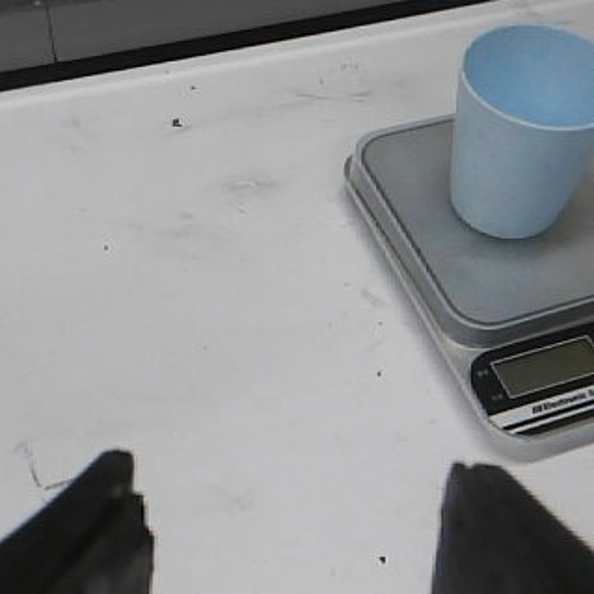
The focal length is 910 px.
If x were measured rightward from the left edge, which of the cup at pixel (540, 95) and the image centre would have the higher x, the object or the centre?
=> The object
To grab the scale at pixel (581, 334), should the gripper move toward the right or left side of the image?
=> Right
